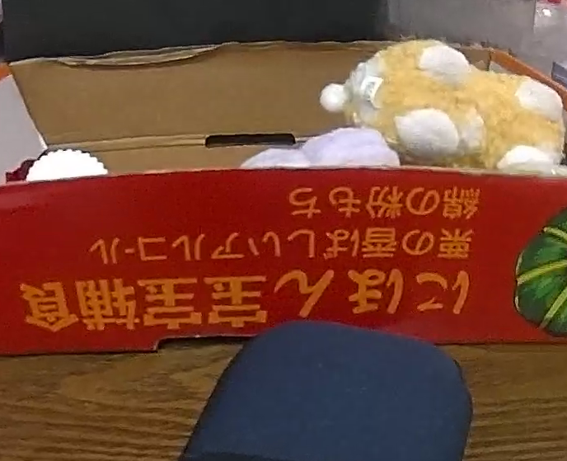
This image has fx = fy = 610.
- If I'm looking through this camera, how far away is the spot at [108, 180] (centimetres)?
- around 17.7 centimetres
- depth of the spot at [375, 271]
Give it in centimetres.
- around 19.8 centimetres
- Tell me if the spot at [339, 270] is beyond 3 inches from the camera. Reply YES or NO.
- YES
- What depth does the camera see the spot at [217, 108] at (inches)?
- around 15.7 inches
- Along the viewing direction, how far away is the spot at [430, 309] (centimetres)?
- around 20.6 centimetres
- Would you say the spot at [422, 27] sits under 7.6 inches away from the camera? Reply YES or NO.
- NO
